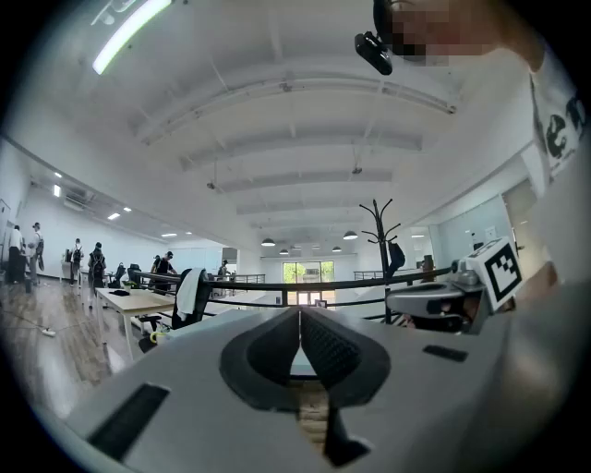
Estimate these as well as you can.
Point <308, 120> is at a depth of 2.14 m.
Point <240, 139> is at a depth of 2.46 m.
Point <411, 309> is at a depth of 0.12 m.
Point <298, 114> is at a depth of 2.01 m.
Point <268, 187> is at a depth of 4.24 m.
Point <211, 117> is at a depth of 1.80 m.
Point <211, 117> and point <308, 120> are 1.81 m apart.
